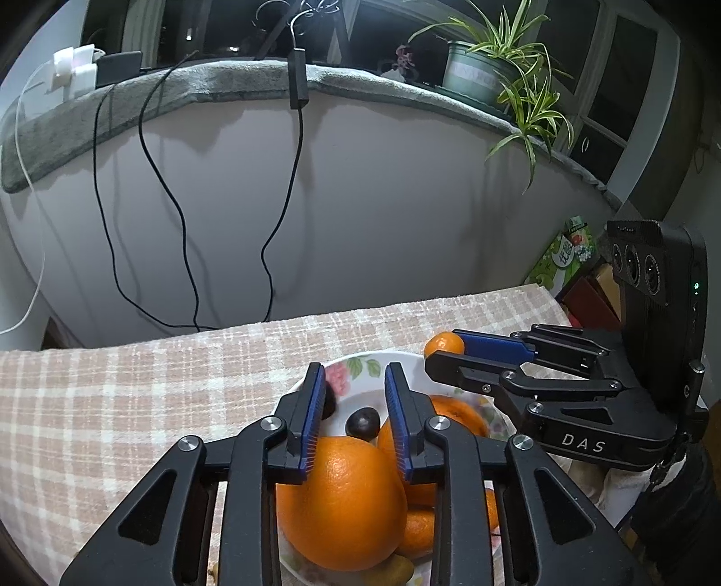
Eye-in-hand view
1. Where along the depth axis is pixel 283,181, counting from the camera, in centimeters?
31.4 centimeters
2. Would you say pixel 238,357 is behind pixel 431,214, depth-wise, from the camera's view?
No
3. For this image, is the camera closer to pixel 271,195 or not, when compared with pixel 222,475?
No
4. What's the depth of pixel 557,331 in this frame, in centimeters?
15.6 centimeters
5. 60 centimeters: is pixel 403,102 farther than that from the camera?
No
